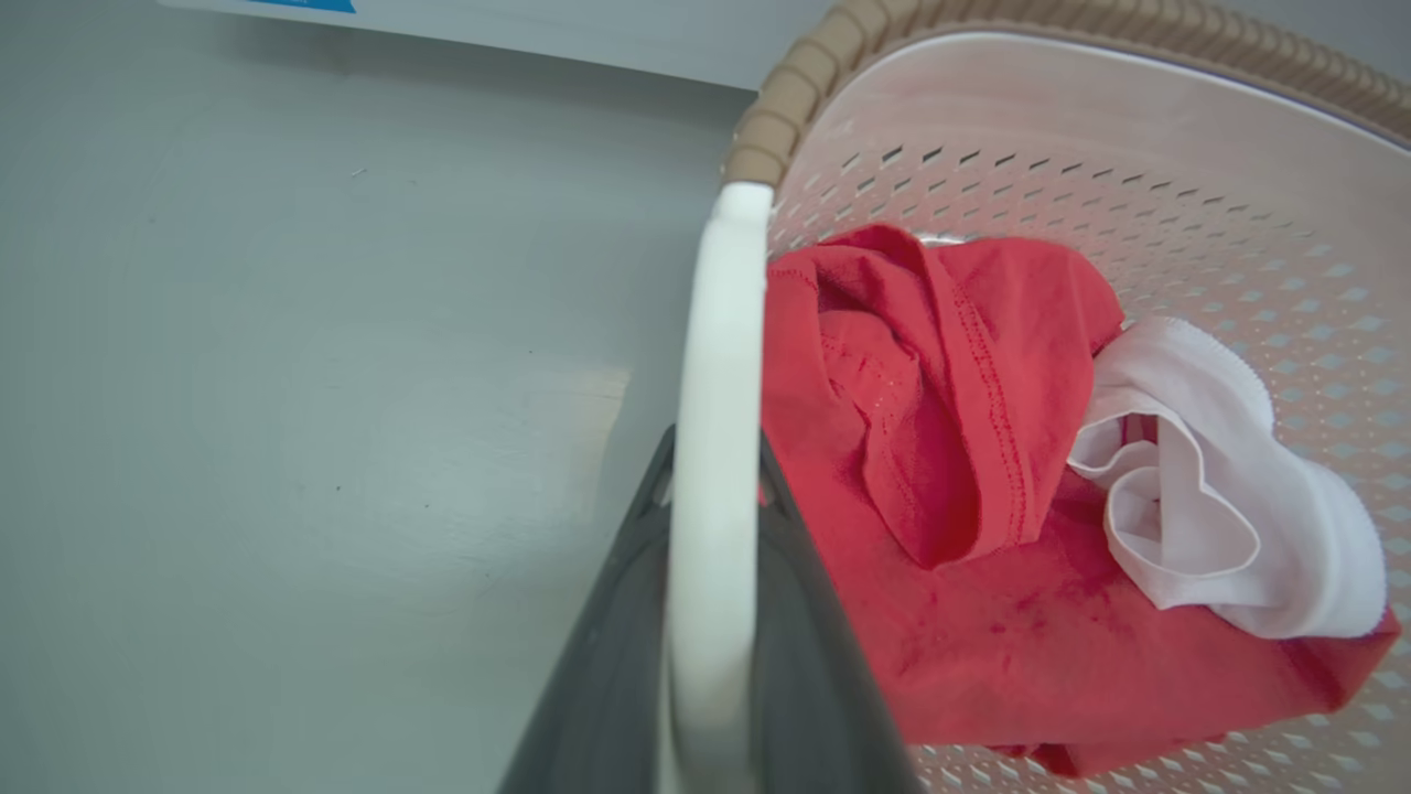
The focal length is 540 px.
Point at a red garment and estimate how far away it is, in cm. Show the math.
Pixel: (933, 343)
Edge pixels: (788, 254), (1201, 739)
Size in the image = √((1201 − 788)² + (739 − 254)²) = 637 px
Actual size ≈ 21.0 cm
Depth = focal length × actual size ÷ size in the image = 540 × 21.0 ÷ 637 = 17.8 cm
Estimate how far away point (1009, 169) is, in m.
0.171
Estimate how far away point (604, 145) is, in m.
0.252
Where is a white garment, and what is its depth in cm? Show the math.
Pixel: (1241, 533)
Edge pixels: (1131, 577), (1286, 449)
Size in the image = √((1286 − 1131)² + (577 − 449)²) = 201 px
Actual size ≈ 6.2 cm
Depth = focal length × actual size ÷ size in the image = 540 × 6.2 ÷ 201 = 16.7 cm
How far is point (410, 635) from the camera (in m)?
0.211
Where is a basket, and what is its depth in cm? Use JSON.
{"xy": [1149, 133], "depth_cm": 15.6}
